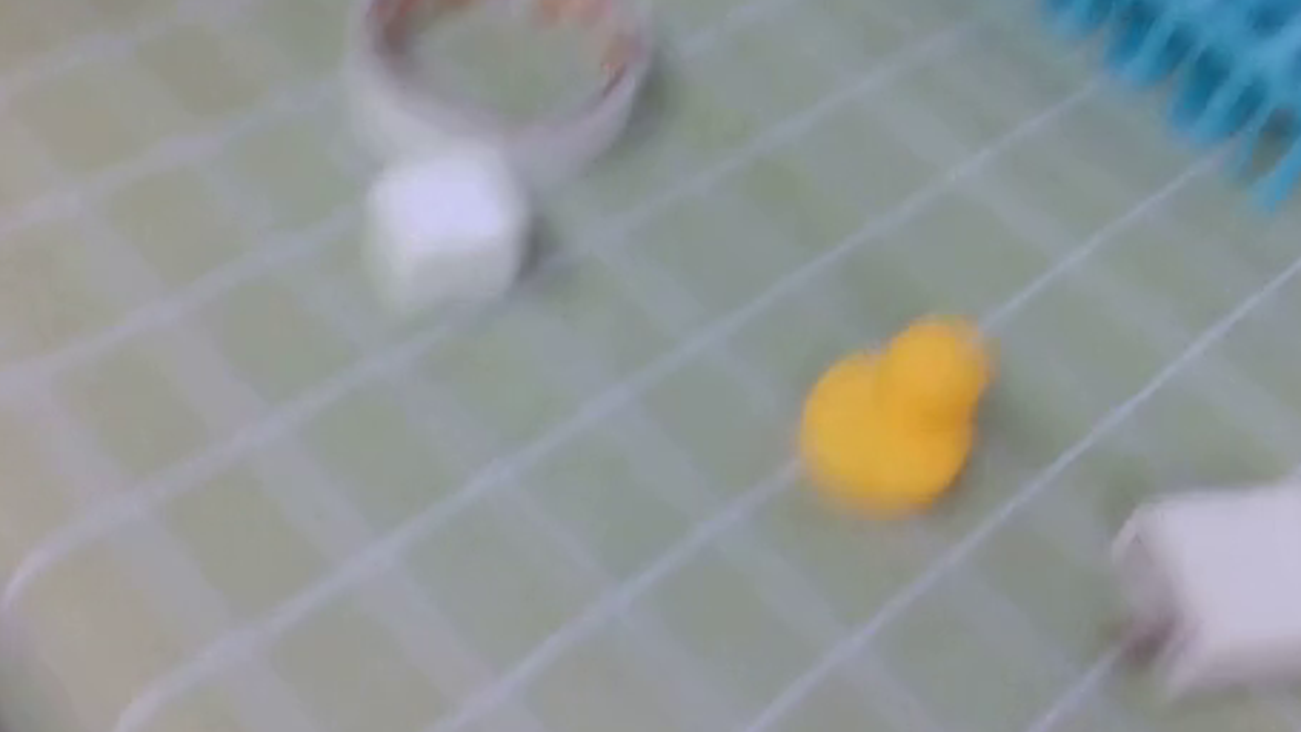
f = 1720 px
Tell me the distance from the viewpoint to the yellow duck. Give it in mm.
466 mm
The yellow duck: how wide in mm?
47 mm
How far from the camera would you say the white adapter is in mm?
451 mm
